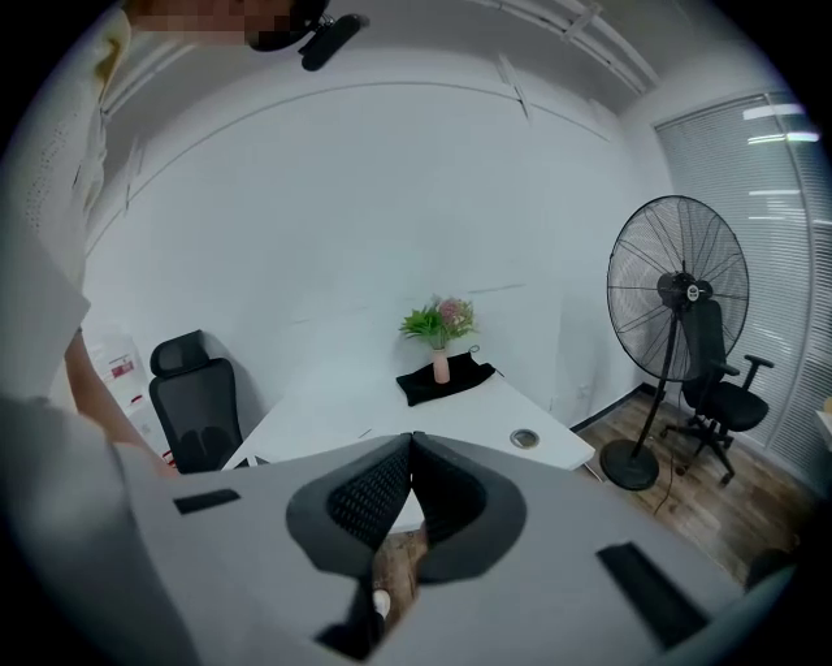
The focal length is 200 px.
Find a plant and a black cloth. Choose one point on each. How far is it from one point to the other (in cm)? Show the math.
Plant: pixel (446, 320), depth ≈ 63.9 cm
Black cloth: pixel (417, 385), depth ≈ 68.1 cm
Offset in the image plane ≈ 24.5 cm
Depth offset = 68.1 − 63.9 = 4.2 cm
Total distance = √(offset in the image plane² + depth offset²) = √(24.5² + 4.2²) = 24.9 cm
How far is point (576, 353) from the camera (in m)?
0.949
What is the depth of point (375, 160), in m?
0.610
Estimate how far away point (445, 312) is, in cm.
63.2
